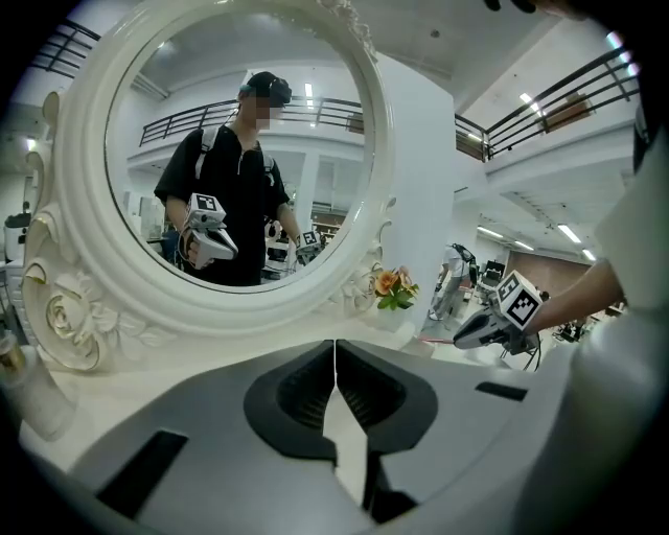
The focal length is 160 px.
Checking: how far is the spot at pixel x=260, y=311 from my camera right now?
7.8 in
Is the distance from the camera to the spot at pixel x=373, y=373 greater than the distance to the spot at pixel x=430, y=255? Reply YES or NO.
NO
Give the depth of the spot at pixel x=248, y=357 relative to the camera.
8.2 in
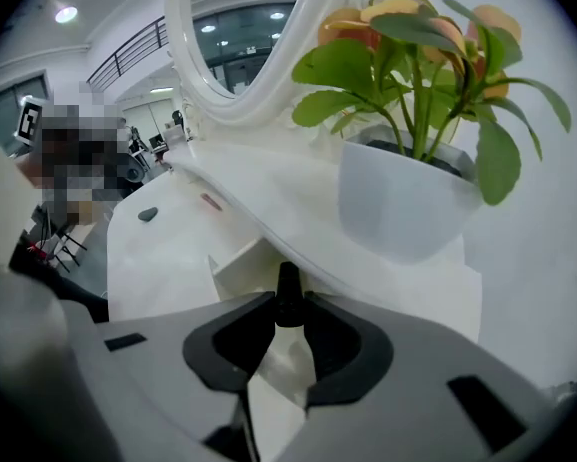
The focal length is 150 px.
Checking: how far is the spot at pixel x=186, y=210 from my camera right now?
12.4 in
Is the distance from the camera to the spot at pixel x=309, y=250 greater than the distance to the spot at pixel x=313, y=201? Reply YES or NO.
NO
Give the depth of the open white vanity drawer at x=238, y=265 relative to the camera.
5.4 in
